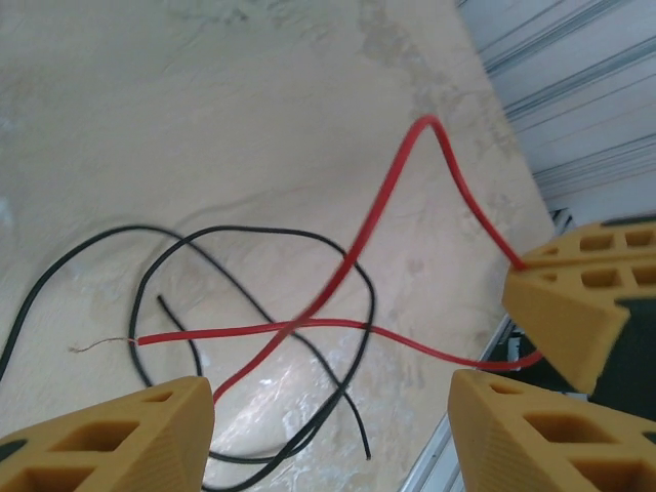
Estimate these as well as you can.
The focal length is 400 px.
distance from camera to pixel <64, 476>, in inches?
2.4
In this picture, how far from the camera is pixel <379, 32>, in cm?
41.1
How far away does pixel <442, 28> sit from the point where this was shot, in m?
0.498
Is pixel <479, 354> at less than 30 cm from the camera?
no
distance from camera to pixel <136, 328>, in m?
0.216
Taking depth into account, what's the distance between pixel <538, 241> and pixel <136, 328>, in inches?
20.5
